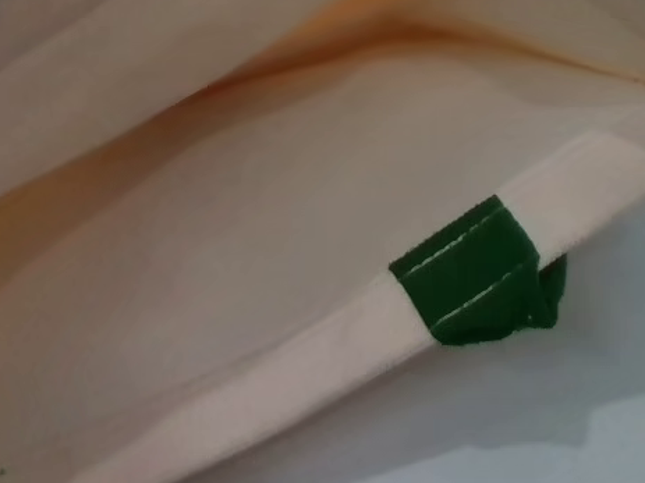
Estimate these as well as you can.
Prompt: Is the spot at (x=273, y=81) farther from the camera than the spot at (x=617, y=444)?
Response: yes

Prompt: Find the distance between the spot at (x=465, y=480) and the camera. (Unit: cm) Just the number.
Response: 26.9

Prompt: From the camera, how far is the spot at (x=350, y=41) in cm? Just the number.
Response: 35.9

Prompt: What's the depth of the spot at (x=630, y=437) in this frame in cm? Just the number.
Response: 26.6

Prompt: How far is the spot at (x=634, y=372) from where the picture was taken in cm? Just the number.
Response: 28.2

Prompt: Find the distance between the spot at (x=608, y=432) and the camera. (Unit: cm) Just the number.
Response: 26.9

